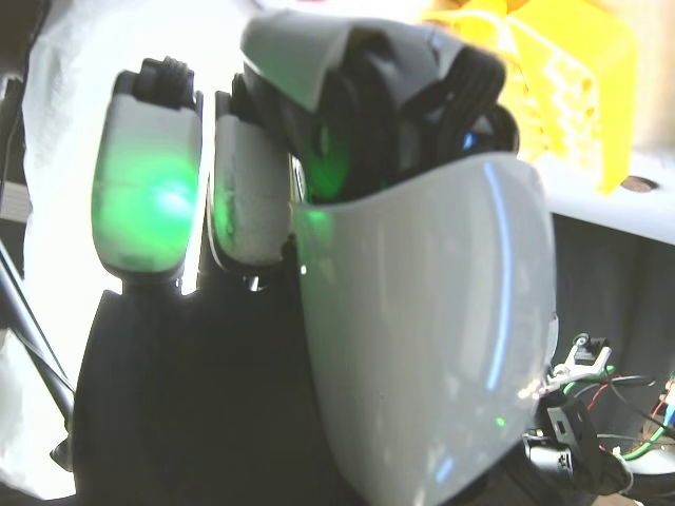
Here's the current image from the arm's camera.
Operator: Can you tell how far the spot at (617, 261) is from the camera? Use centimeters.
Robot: 63.1 cm.
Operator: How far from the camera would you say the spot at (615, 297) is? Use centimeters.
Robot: 62.9 cm.
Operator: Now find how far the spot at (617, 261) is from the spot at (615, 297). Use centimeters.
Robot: 7.0 cm.
